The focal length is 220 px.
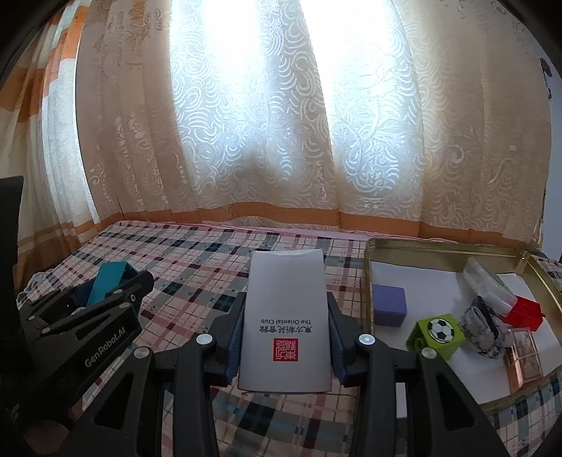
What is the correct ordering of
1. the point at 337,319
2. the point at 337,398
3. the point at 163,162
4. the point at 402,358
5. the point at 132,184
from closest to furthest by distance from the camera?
1. the point at 402,358
2. the point at 337,319
3. the point at 337,398
4. the point at 163,162
5. the point at 132,184

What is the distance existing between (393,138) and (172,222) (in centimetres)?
47.4

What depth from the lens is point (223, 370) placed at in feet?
0.214

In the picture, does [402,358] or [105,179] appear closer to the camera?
[402,358]

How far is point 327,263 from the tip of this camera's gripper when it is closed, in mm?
167

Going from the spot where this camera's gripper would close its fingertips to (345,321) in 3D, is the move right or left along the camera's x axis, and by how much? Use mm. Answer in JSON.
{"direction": "right", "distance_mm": 27}

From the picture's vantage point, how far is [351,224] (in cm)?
35.6

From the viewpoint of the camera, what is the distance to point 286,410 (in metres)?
0.124

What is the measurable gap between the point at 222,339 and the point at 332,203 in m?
0.302

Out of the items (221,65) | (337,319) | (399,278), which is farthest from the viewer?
(221,65)

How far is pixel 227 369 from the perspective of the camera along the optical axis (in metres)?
0.067

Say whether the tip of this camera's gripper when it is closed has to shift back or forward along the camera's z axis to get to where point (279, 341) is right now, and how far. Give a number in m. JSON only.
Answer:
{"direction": "back", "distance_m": 0.040}

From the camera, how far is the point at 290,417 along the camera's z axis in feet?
0.387

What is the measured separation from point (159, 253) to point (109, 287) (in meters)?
0.233

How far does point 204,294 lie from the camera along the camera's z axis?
0.245m

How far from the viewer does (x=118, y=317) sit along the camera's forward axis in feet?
0.270

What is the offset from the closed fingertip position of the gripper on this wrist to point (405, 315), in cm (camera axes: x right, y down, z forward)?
(11.1, 3.0, 3.7)

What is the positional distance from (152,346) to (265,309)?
16.4 cm

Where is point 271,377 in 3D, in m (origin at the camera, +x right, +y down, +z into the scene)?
(-0.005, 0.057, 0.078)

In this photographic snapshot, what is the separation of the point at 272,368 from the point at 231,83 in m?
0.413

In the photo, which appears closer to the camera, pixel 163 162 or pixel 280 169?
pixel 280 169

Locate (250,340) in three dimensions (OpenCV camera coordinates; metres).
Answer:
(-0.015, 0.044, 0.090)

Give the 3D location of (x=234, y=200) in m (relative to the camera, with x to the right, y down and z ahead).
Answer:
(-0.098, -0.082, 0.418)

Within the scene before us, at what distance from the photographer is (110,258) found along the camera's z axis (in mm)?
333

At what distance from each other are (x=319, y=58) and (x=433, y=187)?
0.861 ft

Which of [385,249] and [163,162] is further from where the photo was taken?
[163,162]

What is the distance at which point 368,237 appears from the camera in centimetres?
32.8
